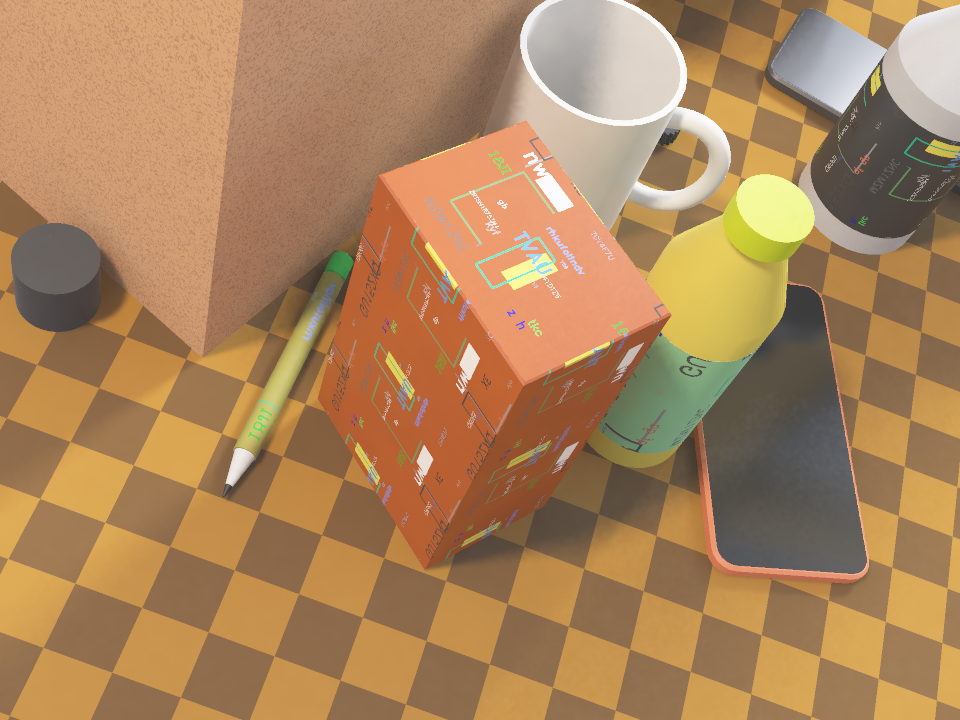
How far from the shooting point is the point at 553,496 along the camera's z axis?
59.0cm

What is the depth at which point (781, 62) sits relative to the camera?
75.1 cm

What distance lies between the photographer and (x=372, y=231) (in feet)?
1.553

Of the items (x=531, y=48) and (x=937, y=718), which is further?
(x=531, y=48)

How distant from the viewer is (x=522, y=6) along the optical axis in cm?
60.8

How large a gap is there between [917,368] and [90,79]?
41.9 cm

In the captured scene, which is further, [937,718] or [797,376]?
[797,376]

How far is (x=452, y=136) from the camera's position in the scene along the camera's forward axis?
65.5cm

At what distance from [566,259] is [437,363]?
59 millimetres

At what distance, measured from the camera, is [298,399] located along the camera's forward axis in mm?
585

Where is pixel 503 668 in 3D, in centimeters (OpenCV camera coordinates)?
(1.0, 12.5, 54.6)

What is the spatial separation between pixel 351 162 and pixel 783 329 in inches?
9.11

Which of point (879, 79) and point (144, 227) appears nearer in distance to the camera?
point (144, 227)

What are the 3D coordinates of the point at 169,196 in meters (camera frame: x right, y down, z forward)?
(-0.118, -0.062, 0.511)

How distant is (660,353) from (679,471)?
0.317ft

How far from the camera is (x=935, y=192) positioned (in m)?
0.662

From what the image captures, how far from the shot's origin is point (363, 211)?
2.047 feet
